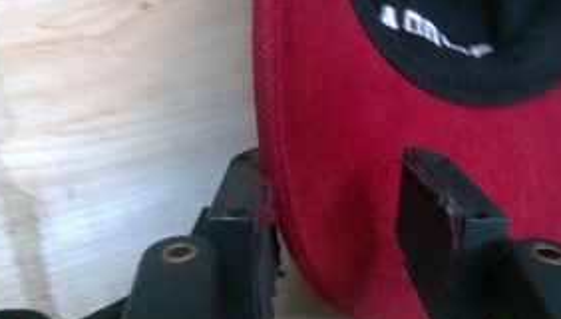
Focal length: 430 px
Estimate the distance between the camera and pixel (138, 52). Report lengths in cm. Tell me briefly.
Somewhere near 17 centimetres.
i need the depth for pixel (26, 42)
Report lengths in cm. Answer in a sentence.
It's about 17 centimetres away.
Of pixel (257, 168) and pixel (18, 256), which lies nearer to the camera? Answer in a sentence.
Pixel (257, 168) is closest.
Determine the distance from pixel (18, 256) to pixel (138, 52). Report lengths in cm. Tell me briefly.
Just about 8 centimetres.
